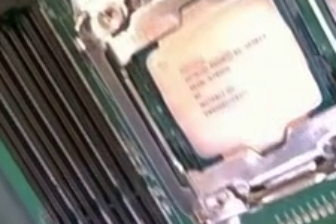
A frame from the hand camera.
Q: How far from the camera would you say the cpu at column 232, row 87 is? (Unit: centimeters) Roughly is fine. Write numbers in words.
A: Eighteen centimetres.
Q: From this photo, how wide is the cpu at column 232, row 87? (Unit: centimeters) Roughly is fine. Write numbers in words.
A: Four centimetres.
